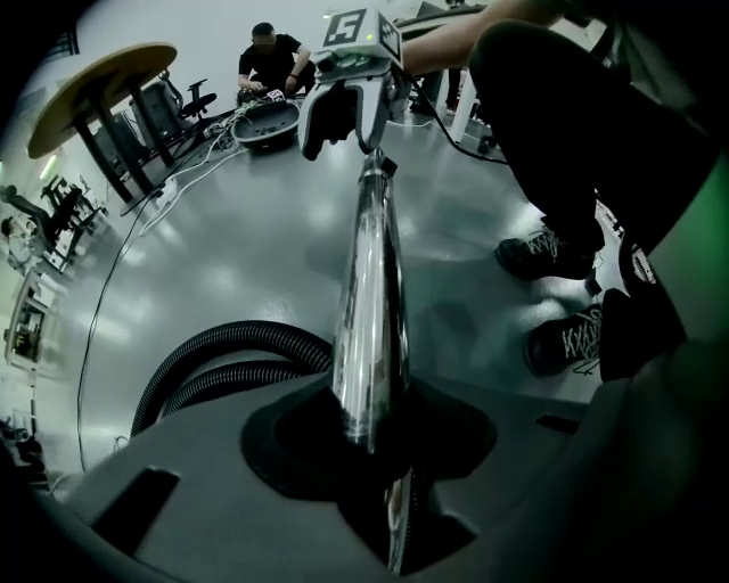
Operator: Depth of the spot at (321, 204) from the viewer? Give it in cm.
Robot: about 38.8 cm
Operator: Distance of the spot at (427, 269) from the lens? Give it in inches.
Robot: about 12.4 in
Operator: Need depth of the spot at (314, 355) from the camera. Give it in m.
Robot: about 0.202 m
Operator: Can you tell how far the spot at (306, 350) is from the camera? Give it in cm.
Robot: about 20.5 cm
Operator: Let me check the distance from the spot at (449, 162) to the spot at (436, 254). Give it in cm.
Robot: about 55.7 cm
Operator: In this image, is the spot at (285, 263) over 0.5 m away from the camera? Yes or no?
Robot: no
